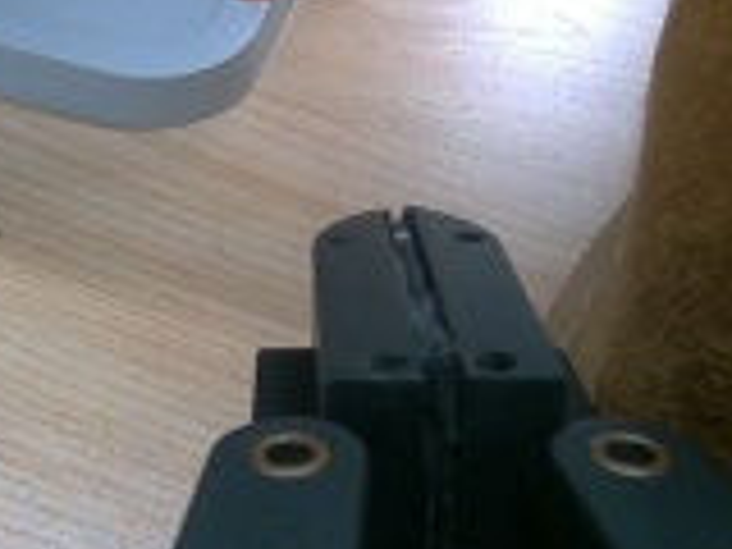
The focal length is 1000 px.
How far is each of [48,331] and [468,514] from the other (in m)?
0.090

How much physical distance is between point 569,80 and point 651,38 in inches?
1.08

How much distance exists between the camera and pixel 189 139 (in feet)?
0.583

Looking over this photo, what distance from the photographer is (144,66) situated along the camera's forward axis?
6.76 inches

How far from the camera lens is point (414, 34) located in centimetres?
20.7

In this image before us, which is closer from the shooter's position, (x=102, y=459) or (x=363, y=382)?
(x=363, y=382)

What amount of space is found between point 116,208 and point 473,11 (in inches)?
3.71

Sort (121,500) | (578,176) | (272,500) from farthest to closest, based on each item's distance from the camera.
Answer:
1. (578,176)
2. (121,500)
3. (272,500)

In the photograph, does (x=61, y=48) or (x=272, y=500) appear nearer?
(x=272, y=500)

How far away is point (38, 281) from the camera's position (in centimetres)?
15.3

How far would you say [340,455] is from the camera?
70mm

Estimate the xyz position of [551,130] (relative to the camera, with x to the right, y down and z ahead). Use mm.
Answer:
(36, -28, 194)

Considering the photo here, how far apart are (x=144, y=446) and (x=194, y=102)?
6.6cm

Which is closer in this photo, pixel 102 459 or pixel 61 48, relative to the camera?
pixel 102 459

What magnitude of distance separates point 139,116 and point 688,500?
0.133 m

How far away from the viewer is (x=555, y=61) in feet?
0.684

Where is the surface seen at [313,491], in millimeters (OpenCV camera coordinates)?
(-4, 14, 66)

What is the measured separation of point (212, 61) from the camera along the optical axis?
0.174 metres

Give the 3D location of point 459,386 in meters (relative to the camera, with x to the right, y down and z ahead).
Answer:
(0.007, 0.009, 0.077)

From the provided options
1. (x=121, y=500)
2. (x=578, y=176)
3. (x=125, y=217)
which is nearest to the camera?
(x=121, y=500)

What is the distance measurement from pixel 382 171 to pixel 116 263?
0.167 ft

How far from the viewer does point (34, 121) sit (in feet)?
0.572

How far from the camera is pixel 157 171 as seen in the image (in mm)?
172
